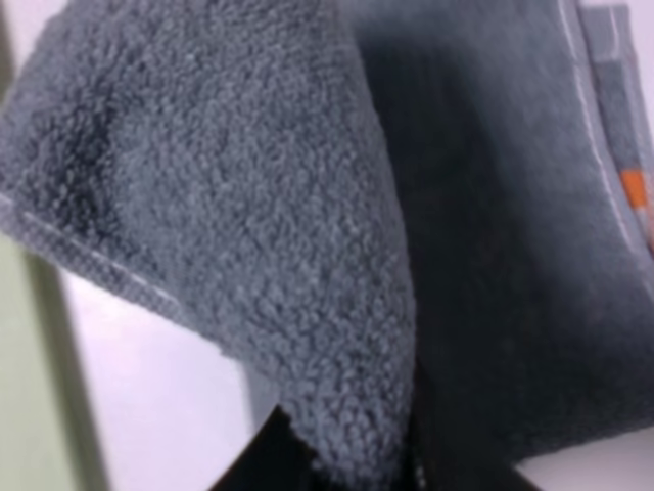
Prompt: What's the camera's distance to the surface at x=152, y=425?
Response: 21.6 centimeters.

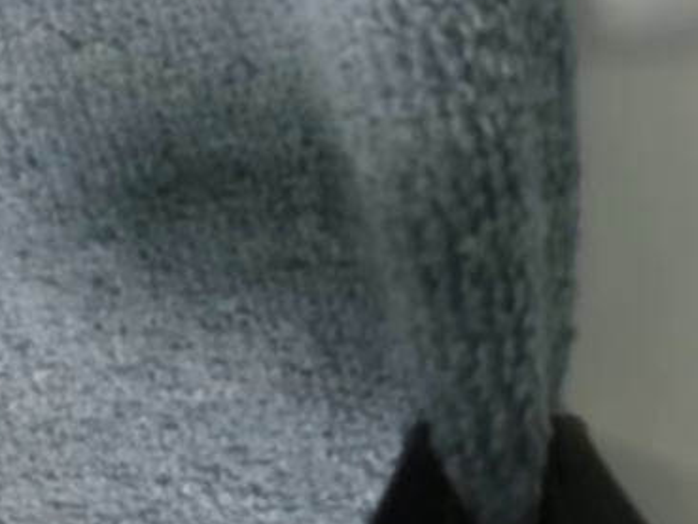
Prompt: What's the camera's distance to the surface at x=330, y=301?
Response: 9.7 centimeters.

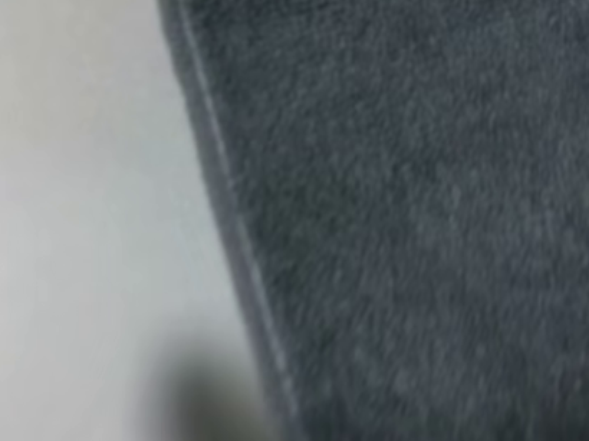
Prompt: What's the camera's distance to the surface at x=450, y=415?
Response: 14.9 centimeters.

